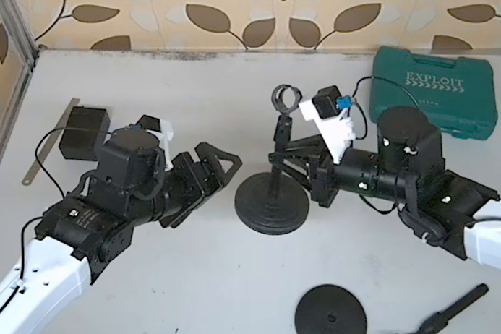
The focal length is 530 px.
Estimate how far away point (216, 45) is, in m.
1.244
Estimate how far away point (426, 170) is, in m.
0.599
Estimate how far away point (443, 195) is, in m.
0.606
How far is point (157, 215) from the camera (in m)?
0.659
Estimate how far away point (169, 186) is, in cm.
67.0
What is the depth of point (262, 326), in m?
0.845
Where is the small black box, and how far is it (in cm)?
(84, 123), 106.1 cm
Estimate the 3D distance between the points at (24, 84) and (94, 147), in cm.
33.2
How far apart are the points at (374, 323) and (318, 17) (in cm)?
64.8
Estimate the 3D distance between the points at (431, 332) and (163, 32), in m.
0.815
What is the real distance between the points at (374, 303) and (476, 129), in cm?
40.7
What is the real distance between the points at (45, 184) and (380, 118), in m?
0.411
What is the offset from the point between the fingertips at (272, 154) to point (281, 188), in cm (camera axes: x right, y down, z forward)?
1.6, 5.4, 4.3
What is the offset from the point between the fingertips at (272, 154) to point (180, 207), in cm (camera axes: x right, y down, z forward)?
-12.0, 6.2, -6.2
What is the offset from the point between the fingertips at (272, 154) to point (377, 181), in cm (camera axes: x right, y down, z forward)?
12.7, 2.6, -8.3
